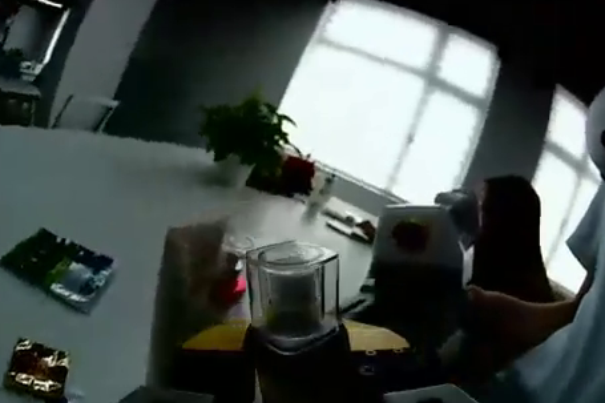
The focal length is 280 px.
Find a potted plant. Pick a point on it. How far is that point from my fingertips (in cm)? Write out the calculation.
Where the fingertips would meet: at (278, 311), depth ~ 12.4 cm
Potted plant: at (246, 136), depth ~ 98.3 cm
Ahead = object depth - fingertip depth = 98.3 - 12.4 = 85.9 cm
Right of the fingertips ~ -12.9 cm
Down from the fingertips ~ -28.7 cm
Straight-line distance = sqrt(ahead**2 + right**2 + down**2) = sqrt(85.9**2 + (-12.9)**2 + (-28.7)**2) = 91.5 cm
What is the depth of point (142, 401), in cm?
5.2
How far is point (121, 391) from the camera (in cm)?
18.2
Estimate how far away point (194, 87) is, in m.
2.57
